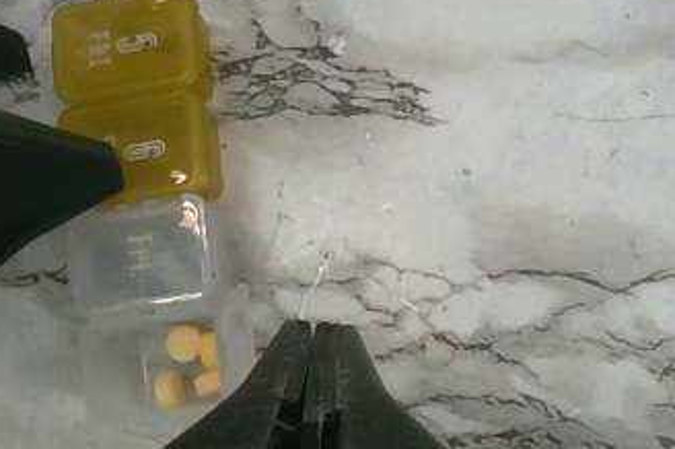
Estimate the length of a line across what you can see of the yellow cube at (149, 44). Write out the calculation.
Physical size ≈ 4.3 cm
Endpoints: (54, 48), (208, 43)
Size in pixels = √((208 − 54)² + (48 − 43)²) = 154 px
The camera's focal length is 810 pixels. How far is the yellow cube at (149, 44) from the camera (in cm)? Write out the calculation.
Depth = focal length × physical size / size in pixels = 810 × 4.3 / 154 = 22.6 cm
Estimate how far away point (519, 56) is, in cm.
22.8
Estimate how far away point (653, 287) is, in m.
0.214
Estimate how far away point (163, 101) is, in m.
0.216
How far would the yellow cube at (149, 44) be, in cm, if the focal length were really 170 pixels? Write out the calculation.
Depth = focal length × physical size / size in pixels = 170 × 4.3 / 154 = 4.7 cm
